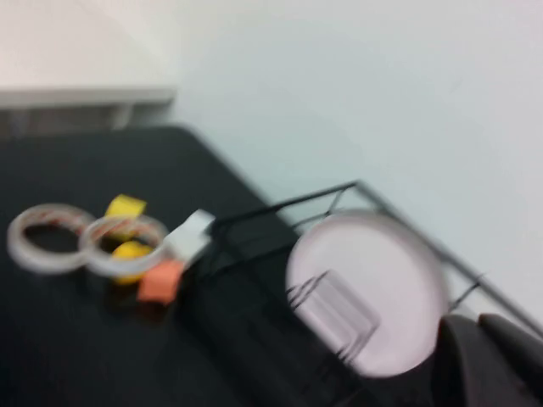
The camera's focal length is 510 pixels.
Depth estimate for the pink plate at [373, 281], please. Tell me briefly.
The z-distance from the camera to the pink plate at [373, 281] is 0.598 m.
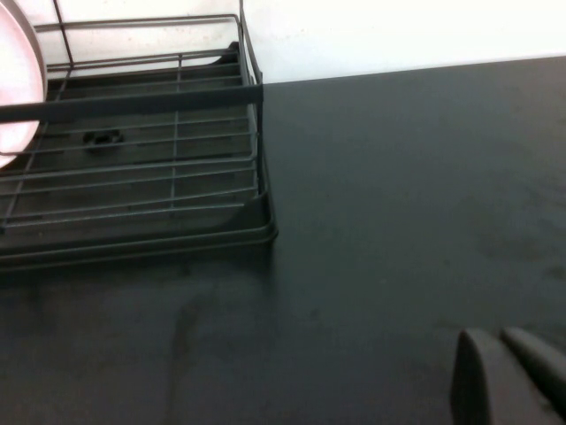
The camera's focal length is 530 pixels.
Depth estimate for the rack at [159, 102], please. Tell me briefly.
The z-distance from the camera to the rack at [159, 102] is 0.338 m.
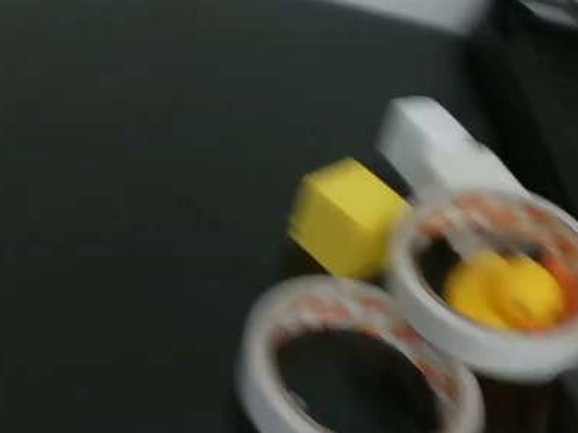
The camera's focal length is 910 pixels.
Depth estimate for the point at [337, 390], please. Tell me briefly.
The z-distance from the camera to the point at [337, 390] is 0.377 m.
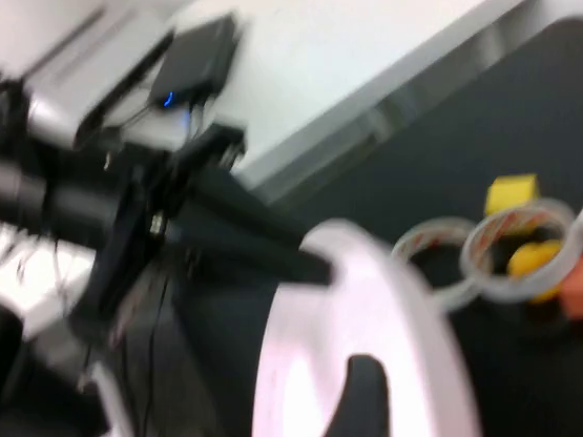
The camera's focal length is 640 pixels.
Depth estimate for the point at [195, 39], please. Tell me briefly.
The z-distance from the camera to the point at [195, 39] is 1.084 m.
